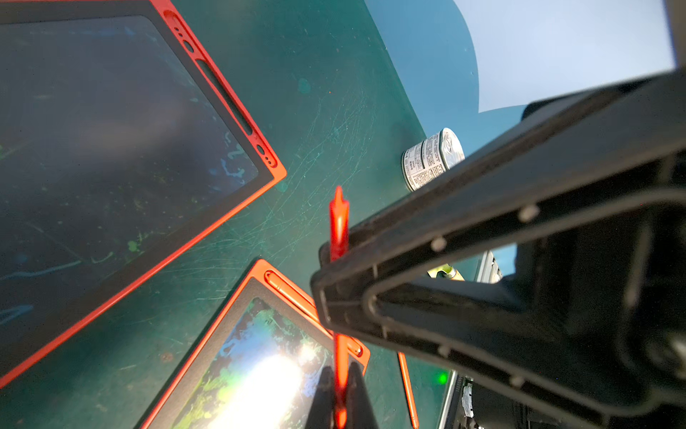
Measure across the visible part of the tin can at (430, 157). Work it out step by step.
True size ≈ 8.8 cm
Endpoints: (403, 174), (458, 141)
Apparent size = sqrt((458 - 403)^2 + (174 - 141)^2) = 64 px
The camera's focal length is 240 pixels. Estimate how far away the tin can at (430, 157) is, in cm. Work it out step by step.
Depth = focal length * true size / apparent size = 240 * 8.8 / 64 = 33.0 cm
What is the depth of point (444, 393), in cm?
31.0
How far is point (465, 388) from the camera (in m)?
0.33
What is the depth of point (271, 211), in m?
0.20
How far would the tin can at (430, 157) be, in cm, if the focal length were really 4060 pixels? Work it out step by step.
Depth = focal length * true size / apparent size = 4060 * 8.8 / 64 = 558.2 cm
